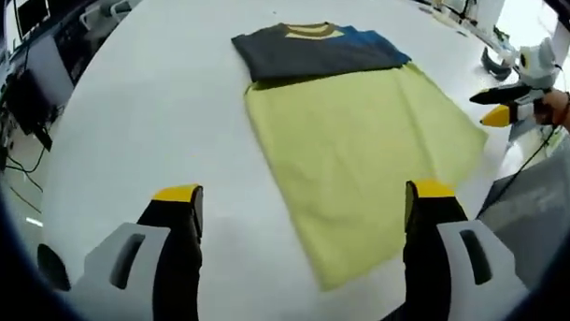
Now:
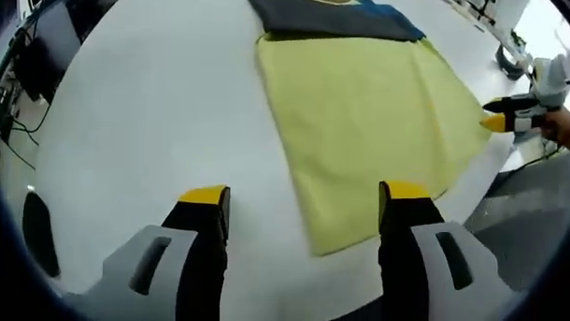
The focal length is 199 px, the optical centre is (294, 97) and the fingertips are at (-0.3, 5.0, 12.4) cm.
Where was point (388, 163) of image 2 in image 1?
[383, 198]
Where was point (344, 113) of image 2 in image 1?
[337, 158]
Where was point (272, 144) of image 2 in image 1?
[272, 197]
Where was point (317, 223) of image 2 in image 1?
[320, 263]
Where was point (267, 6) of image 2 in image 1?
[253, 51]
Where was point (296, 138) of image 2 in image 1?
[295, 189]
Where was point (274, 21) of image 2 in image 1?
[261, 70]
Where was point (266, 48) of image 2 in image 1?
[256, 98]
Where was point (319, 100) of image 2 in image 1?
[312, 148]
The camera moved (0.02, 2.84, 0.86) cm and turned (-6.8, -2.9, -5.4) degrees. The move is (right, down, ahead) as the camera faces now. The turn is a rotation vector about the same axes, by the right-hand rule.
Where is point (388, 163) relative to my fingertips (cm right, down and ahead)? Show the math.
Match in image 1: (383, 198)
Lens distortion: too large to triangulate
Depth ≈ 16.1 cm
Right of the camera ≈ 8.6 cm
Down from the camera ≈ 6.0 cm
Offset = (right, down, depth) - fingertips = (8.6, 6.0, 16.1) - (-0.3, 5.0, 12.4) = (8.9, 1.0, 3.7) cm
Between the fingers? no
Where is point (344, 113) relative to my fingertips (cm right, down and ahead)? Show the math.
Match in image 1: (337, 158)
Lens distortion: too large to triangulate
Depth ≈ 19.1 cm
Right of the camera = (x - centre x) * depth / focal length = (344 - 294) * 19.1 / 199 = 4.8 cm
Down from the camera = (y - centre y) * depth / focal length = (113 - 97) * 19.1 / 199 = 1.5 cm
Offset = (right, down, depth) - fingertips = (4.8, 1.5, 19.1) - (-0.3, 5.0, 12.4) = (5.1, -3.5, 6.7) cm
Between the fingers? no
